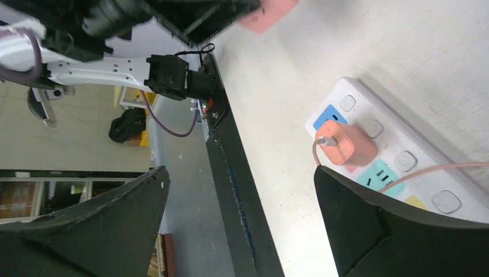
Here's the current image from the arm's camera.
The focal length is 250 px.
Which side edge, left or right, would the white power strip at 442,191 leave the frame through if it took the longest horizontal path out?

Left

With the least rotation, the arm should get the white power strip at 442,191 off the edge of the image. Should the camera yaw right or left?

Left

